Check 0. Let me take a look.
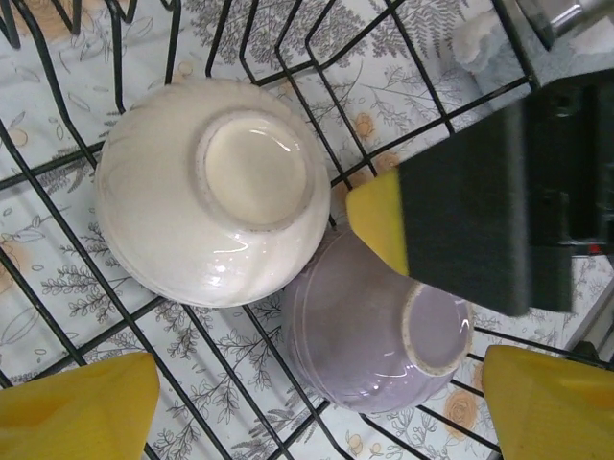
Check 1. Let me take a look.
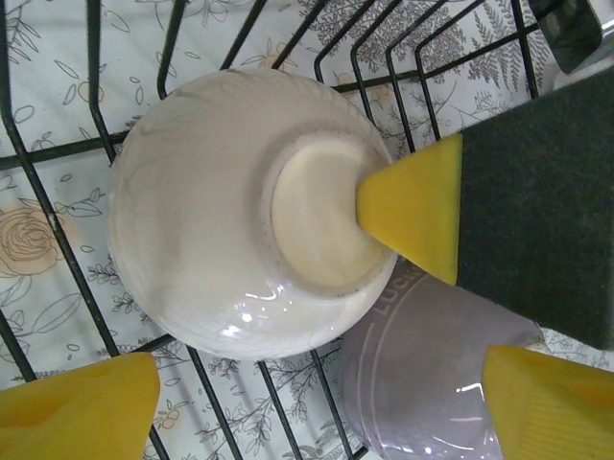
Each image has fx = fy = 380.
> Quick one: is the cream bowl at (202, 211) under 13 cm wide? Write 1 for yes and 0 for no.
1
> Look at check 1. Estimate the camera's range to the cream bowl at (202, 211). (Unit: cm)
Around 9.7 cm
